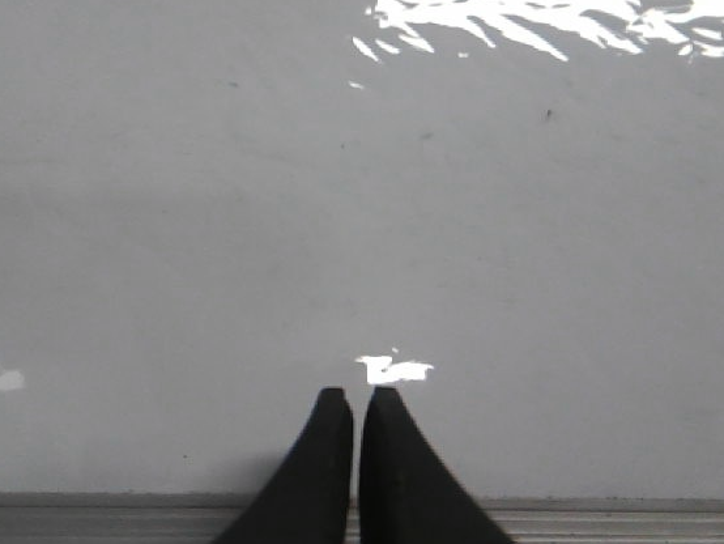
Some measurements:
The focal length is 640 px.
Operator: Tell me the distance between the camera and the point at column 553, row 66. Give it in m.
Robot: 0.161m
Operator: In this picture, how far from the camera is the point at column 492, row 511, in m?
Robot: 0.156m
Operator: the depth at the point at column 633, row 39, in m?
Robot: 0.163m
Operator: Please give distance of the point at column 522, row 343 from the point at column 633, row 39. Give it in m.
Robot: 0.082m
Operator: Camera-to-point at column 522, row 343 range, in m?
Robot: 0.157m
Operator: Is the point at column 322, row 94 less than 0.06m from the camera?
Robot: no
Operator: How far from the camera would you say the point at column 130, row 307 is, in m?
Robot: 0.151m
